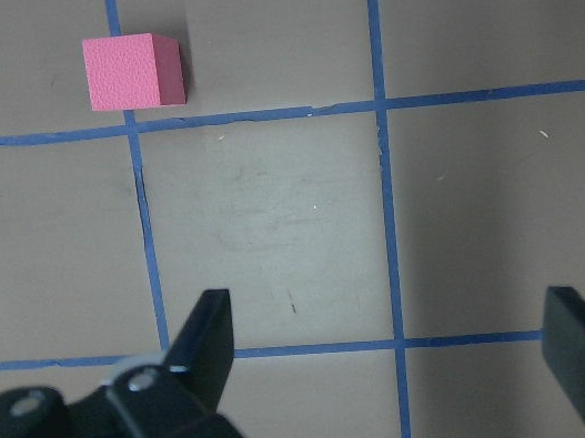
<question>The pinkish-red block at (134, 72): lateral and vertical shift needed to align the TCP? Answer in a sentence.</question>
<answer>Adjust 198 mm left and 62 mm up.</answer>
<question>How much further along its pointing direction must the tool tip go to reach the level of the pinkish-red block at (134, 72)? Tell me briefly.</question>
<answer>About 289 mm, forward only.</answer>
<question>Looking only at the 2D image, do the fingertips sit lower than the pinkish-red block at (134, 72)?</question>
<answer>Yes.</answer>
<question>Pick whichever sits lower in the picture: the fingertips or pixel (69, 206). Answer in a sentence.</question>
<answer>In the picture, the fingertips appear lower than pixel (69, 206).</answer>
